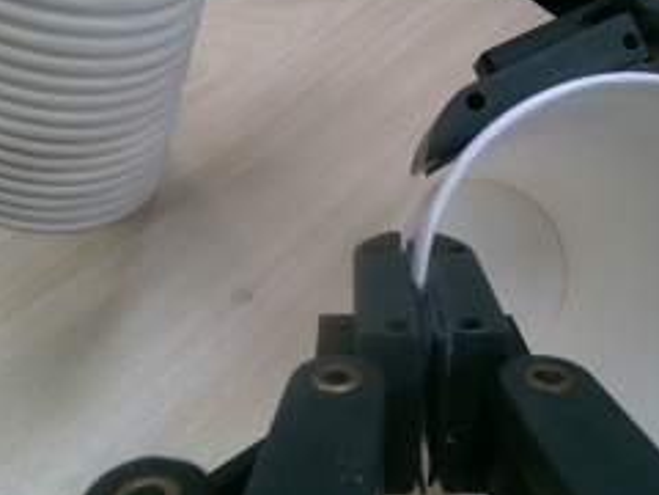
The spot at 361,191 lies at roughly 24 cm from the camera.
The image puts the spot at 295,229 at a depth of 22 cm.
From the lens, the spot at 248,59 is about 27 cm away.
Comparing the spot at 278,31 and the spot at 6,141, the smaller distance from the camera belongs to the spot at 6,141.
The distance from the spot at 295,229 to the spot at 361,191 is 4 cm.
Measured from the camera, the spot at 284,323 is 19 cm away.
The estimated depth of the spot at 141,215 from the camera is 20 cm.
